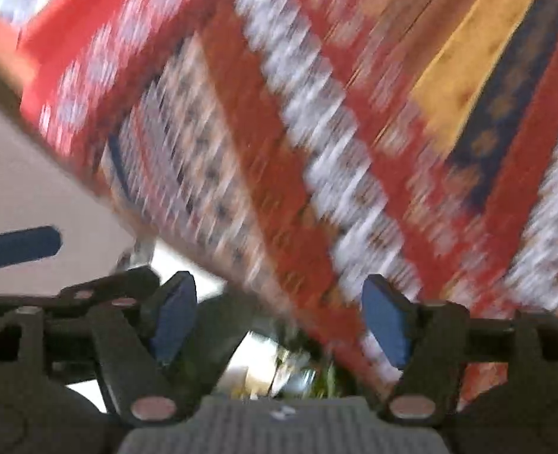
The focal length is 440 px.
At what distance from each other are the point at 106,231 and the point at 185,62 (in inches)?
25.49

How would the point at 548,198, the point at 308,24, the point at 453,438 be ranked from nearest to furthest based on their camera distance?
the point at 453,438, the point at 548,198, the point at 308,24

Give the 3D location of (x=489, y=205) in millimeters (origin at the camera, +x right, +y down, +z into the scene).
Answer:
(110, -9, 215)

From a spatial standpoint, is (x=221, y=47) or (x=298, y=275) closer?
(x=298, y=275)

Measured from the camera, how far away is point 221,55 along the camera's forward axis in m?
0.294

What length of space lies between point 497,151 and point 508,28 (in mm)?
102

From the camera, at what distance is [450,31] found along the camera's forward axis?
0.857ft

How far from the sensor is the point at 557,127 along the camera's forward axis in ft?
0.719

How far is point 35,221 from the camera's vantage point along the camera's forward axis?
70.3cm

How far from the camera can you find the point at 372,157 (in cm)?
24.0

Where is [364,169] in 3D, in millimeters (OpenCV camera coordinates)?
(47, -31, 239)

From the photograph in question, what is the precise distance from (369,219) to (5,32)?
1.150 ft

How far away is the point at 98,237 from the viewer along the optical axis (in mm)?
854

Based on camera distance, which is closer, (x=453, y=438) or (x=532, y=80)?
(x=453, y=438)

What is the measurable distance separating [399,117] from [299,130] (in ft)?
0.194

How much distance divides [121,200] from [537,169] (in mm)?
255

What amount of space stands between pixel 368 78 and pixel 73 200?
2.164 feet

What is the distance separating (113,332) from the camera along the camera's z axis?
0.082 metres

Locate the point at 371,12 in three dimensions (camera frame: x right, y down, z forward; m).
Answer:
(0.066, -0.149, 0.282)

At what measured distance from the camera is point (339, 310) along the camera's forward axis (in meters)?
0.216

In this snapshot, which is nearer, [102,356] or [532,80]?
[102,356]

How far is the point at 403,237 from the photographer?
0.724 ft

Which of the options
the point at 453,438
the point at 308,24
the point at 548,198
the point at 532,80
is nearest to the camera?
the point at 453,438
